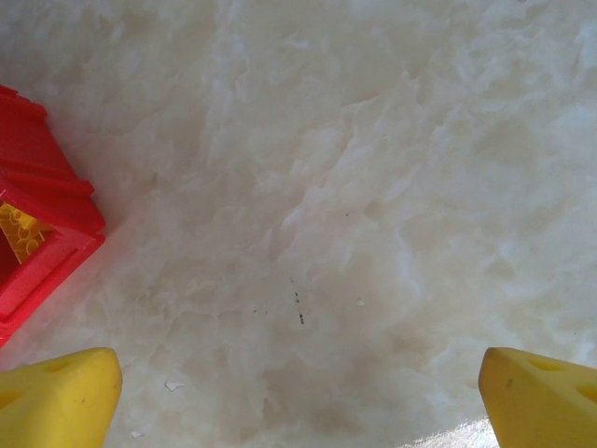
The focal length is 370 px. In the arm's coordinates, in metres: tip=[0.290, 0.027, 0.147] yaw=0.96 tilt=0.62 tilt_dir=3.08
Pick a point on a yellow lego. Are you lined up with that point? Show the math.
Yellow lego: pixel (19, 231)
Spot straight below the gripper: (378, 299)
Gap right in the image ≈ -0.277 m
Gap up in the image ≈ 0.045 m
Image right, in the arm's axes = (cos(yaw), sin(yaw)) = (cos(0.96), sin(0.96)) = (0.574, 0.819)
Image up, in the arm's axes = (-sin(yaw), cos(yaw)) = (-0.819, 0.574)
Move = gap right × image right + gap up × image up = -0.277 × (0.574, 0.819) + 0.045 × (-0.819, 0.574) = (-0.196, -0.201) m
Target = tip + move = (0.290, 0.027) + (-0.196, -0.201) = (0.094, -0.174) m
Length of the move = √((-0.196)² + (-0.201)²) = 0.281 m
Lined up (within 0.02 m)? 0.281 ≥ 0.02, so no
